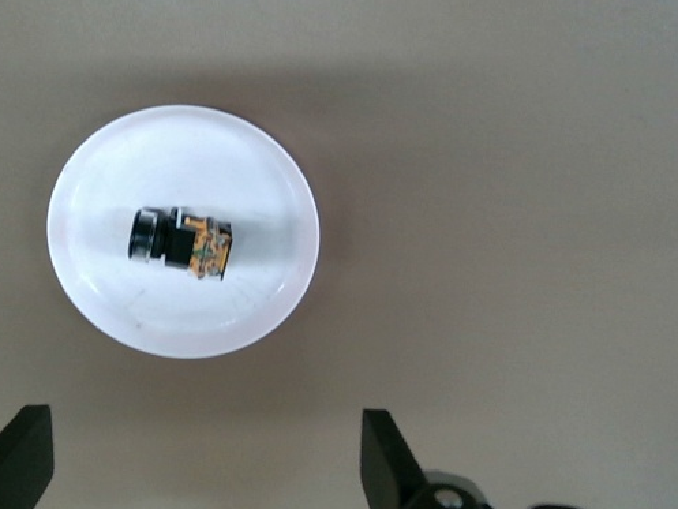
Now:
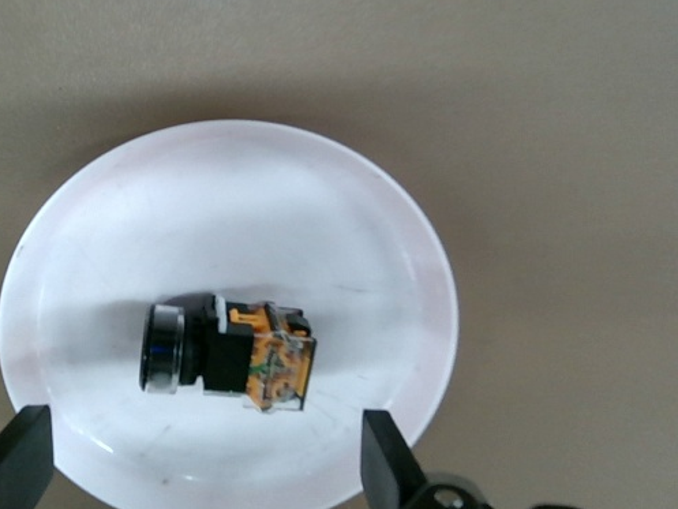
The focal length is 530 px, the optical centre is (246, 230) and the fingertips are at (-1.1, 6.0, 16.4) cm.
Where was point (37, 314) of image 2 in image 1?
[70, 210]
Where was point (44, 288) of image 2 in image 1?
[76, 195]
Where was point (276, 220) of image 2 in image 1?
[218, 167]
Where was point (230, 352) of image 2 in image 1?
[181, 240]
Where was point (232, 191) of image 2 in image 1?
[193, 147]
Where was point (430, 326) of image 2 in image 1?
[306, 244]
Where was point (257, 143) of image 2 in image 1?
[210, 120]
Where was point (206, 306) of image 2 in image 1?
[171, 213]
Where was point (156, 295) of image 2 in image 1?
[142, 205]
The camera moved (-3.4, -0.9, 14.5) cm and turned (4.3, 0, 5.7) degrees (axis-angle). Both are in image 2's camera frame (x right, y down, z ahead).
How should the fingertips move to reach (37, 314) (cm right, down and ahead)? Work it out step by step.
Same point in image 1: (70, 210)
Lens distortion: small
Without the rotation = (70, 210) rotated by (-4.3, 0, -5.7) degrees = (71, 267)
Disparity in y = 267 - 314 = -47 px
Pixels from centre = 267 - 230 = 37 px
Depth = (focal length * move down - pixels from centre * move ahead) / disparity = (530 * (-0.9) - 37 * 14.5) / (-47) = (-477 - 536.5) / (-47) = -1013.5 / (-47) = 21.6 cm
Right of the camera = (x - centre x) * depth / focal length = (37 - 246) * 21.6 / 530 = -8.5 cm
Down from the camera = (y - centre y) * depth / focal length = (314 - 230) * 21.6 / 530 = 3.4 cm
Offset = (right, down, depth) - fingertips = (-8.5, 3.4, 21.6) - (-1.1, 6.0, 16.4) = (-7.4, -2.6, 5.2) cm
Is that point where the fingertips would close? no
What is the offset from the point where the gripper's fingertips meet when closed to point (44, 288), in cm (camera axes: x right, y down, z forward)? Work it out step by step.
Same point in image 1: (76, 195)
Lens distortion: small
Without the rotation = (76, 195) rotated by (-4.3, 0, -5.7) degrees = (76, 252)
Disparity in y = 252 - 288 = -36 px
Pixels from centre = 252 - 230 = 22 px
Depth = (focal length * move down - pixels from centre * move ahead) / disparity = (530 * (-0.9) - 22 * 14.5) / (-36) = (-477 - 319) / (-36) = -796 / (-36) = 22.1 cm
Right of the camera = (x - centre x) * depth / focal length = (44 - 246) * 22.1 / 530 = -8.4 cm
Down from the camera = (y - centre y) * depth / focal length = (288 - 230) * 22.1 / 530 = 2.4 cm
Offset = (right, down, depth) - fingertips = (-8.4, 2.4, 22.1) - (-1.1, 6.0, 16.4) = (-7.3, -3.6, 5.7) cm
Is that point where the fingertips would close? no
